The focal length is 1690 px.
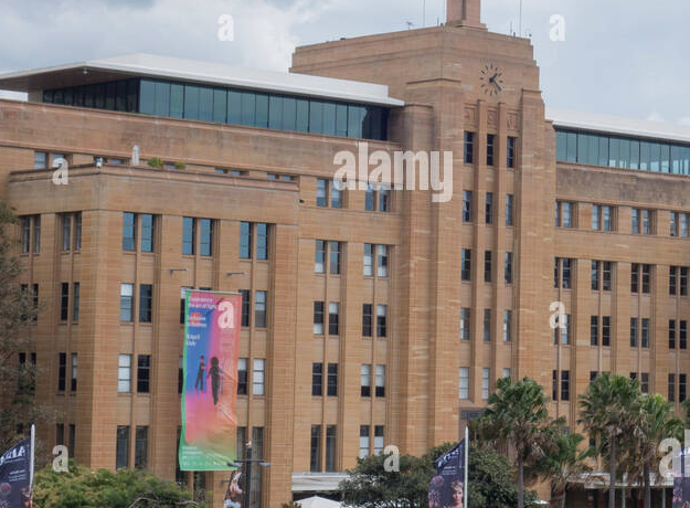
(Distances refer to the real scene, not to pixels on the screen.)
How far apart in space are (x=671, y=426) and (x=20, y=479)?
36.0 metres

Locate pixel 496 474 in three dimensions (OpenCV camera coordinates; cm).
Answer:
(705, 1027, 7865)

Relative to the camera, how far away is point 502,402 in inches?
2695

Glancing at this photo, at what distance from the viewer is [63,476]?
6263 centimetres

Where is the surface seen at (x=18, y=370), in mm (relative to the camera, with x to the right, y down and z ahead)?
(-15281, 5445, 79514)

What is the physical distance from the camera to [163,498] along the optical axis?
60057 millimetres

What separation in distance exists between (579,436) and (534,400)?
351 centimetres

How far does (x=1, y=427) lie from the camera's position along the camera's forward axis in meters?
77.3

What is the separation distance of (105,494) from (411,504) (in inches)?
810

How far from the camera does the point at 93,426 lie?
8028 centimetres

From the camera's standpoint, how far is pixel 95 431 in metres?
80.3

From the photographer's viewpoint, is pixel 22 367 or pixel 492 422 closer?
pixel 492 422

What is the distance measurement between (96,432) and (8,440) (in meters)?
4.87

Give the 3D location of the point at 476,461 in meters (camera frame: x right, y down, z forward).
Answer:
(6.12, 9.63, 78.54)

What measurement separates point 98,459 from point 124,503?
69.2 ft

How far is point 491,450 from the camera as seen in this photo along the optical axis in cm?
7964

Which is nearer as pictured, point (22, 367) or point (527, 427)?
point (527, 427)

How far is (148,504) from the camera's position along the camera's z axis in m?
59.7

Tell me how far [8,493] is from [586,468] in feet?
104

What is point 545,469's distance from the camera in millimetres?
69023
